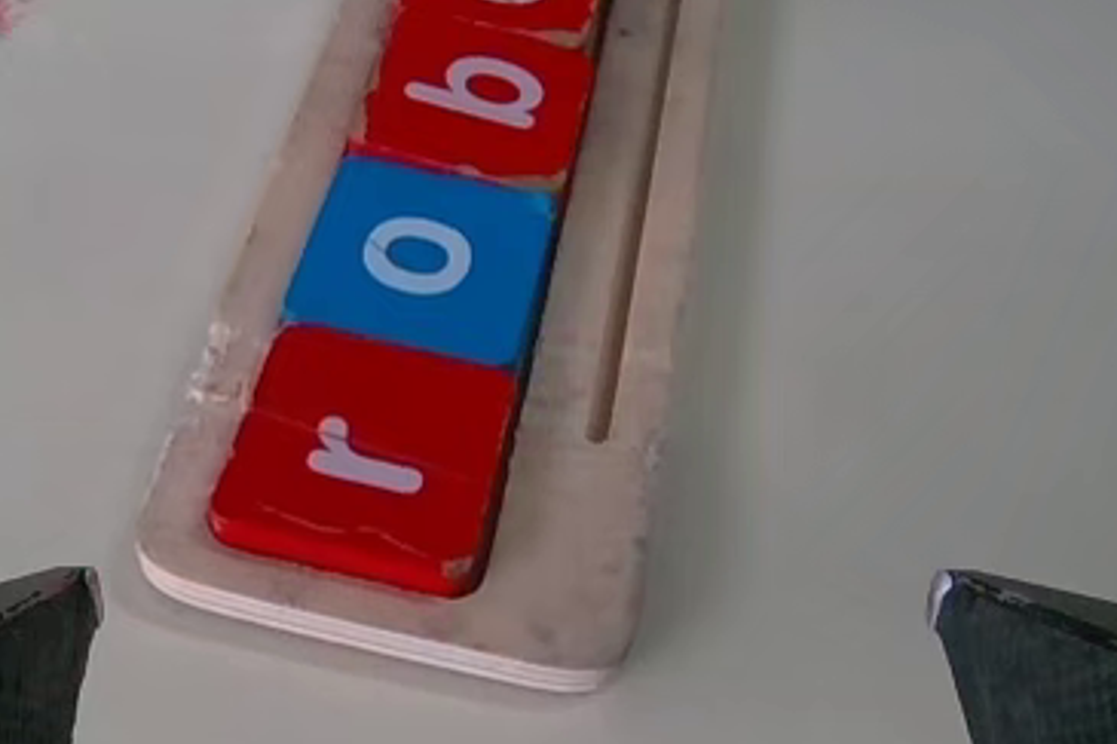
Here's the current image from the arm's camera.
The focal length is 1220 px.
- true width of the blue block located at x=420, y=258: 3cm
- grip width for the red tile located at x=365, y=454: 3cm
- range the red tile located at x=365, y=454 to the blue block located at x=420, y=258: 3cm
- camera range to the blue block located at x=420, y=258: 16cm
